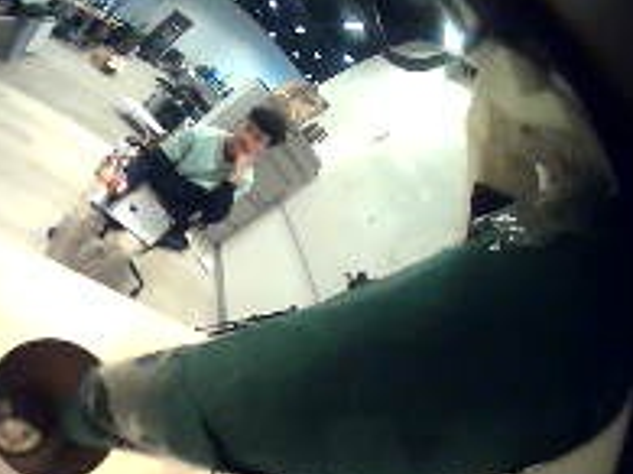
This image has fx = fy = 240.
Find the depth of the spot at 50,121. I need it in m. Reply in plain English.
The photo places the spot at 50,121 at a depth of 1.189 meters.
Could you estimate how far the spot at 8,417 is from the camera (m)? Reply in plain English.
The distance from the camera to the spot at 8,417 is 0.050 meters.
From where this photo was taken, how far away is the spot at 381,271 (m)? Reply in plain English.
The spot at 381,271 lies at roughly 1.613 meters from the camera.
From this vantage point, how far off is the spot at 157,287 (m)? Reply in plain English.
Relative to the camera, the spot at 157,287 sits at a depth of 1.376 meters.
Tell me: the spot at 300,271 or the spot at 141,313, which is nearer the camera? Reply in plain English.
Between the spot at 300,271 and the spot at 141,313, the one closer to the camera is the spot at 141,313.
